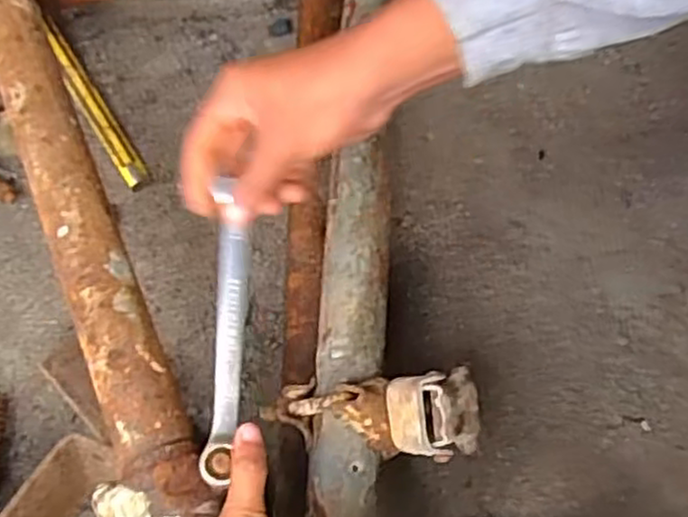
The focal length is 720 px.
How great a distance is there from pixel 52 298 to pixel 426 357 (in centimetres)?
33.4

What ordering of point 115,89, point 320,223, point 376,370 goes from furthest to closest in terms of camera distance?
point 115,89 → point 320,223 → point 376,370

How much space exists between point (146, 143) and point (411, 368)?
13.10 inches

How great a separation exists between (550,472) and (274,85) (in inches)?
15.23

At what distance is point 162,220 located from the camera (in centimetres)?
66.5

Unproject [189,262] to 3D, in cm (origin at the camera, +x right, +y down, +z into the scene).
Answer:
(-14.1, 0.4, 64.7)

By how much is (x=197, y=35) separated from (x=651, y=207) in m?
0.471

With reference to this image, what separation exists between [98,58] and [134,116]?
7.7cm

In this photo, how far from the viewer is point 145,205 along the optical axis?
670 mm

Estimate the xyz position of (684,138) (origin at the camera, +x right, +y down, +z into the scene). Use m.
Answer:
(0.319, -0.110, 0.745)

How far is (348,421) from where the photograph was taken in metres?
0.460

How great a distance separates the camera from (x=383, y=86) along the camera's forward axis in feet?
1.346

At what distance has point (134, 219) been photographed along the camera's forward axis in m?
0.665

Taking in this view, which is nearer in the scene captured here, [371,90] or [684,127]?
[371,90]

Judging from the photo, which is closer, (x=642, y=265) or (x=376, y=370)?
(x=376, y=370)

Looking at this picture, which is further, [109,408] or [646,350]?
[646,350]

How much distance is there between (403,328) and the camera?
0.639 meters

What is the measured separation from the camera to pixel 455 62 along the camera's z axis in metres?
0.409

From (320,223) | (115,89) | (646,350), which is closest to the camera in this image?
(320,223)

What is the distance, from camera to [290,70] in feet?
1.359

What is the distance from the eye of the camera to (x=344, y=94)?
0.407m

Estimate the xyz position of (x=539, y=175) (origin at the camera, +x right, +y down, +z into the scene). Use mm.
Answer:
(181, -75, 718)

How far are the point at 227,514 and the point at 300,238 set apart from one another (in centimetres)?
26.3
